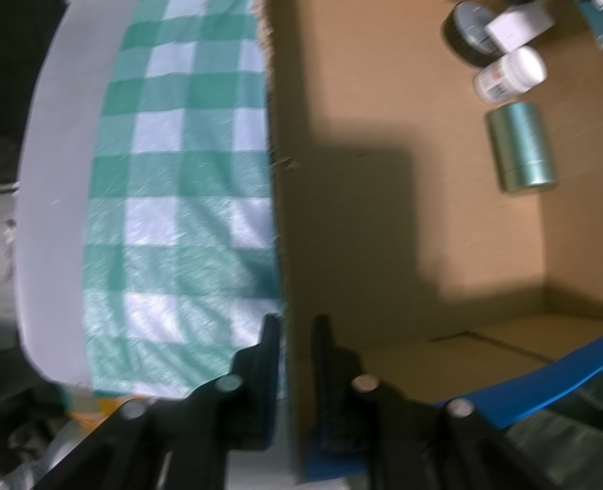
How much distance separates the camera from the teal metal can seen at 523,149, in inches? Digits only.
6.8
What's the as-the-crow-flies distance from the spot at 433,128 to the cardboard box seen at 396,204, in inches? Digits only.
2.6
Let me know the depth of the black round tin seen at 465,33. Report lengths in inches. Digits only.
6.9
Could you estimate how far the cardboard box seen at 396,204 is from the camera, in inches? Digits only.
7.4
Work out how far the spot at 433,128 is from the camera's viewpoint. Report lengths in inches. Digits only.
7.7
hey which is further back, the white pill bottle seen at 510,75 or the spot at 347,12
spot at 347,12
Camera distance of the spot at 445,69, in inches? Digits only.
7.9
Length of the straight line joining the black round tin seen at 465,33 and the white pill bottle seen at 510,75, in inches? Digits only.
2.0
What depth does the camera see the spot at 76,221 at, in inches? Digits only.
6.7
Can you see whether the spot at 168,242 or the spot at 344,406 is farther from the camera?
spot at 168,242
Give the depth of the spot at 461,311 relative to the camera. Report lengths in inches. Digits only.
7.5
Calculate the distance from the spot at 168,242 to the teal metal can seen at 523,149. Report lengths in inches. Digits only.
9.7
